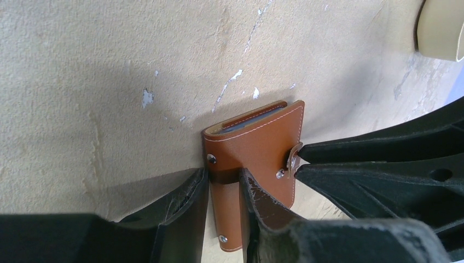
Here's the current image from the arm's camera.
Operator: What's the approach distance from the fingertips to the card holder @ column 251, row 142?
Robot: Roughly 14 mm.
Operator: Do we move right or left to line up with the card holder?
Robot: right
